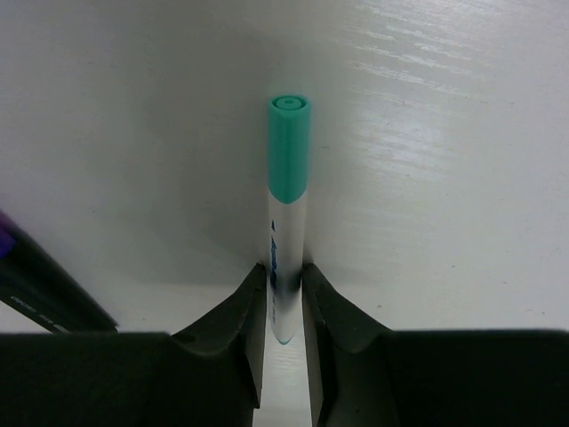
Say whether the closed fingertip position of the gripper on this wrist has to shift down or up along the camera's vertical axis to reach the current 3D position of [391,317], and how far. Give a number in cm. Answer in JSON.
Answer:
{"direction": "down", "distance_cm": 2.6}

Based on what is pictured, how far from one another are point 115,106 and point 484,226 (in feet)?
0.413

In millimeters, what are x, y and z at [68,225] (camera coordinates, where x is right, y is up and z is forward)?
(-81, -3, 126)

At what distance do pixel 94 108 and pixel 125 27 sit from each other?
2.5 centimetres

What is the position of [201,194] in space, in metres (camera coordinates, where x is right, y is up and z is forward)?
(-0.030, 0.008, 0.115)

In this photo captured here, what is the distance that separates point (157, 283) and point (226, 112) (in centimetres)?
8.7

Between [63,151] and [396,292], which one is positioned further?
[396,292]

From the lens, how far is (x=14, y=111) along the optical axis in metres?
0.096

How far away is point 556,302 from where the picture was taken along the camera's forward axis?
0.517ft

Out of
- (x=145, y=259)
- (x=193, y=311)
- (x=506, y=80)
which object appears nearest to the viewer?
(x=506, y=80)

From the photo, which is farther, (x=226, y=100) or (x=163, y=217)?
(x=163, y=217)

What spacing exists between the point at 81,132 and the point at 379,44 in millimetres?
85

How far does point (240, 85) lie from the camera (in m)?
0.090

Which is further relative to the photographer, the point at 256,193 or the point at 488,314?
the point at 488,314

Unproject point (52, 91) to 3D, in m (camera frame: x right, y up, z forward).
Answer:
(-0.063, 0.034, 0.092)

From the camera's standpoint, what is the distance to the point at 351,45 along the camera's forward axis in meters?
0.084

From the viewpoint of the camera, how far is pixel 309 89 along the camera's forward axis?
0.298ft

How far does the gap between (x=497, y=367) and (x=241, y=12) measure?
82 millimetres

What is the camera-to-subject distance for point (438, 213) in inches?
4.75

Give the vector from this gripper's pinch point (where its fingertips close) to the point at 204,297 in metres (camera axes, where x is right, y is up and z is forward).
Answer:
(-0.036, -0.014, 0.007)

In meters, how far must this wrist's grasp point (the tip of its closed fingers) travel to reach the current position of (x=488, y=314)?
0.101

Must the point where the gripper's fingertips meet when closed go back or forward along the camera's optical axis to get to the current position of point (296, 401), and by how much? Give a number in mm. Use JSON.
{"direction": "forward", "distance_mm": 94}

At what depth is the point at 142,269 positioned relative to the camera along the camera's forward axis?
0.469 feet

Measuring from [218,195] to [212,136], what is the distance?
2.2cm

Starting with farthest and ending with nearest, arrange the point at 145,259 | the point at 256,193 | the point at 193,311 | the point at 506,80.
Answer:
1. the point at 193,311
2. the point at 145,259
3. the point at 256,193
4. the point at 506,80

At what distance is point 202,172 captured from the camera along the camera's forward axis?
0.359 ft

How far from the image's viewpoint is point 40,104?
9.4cm
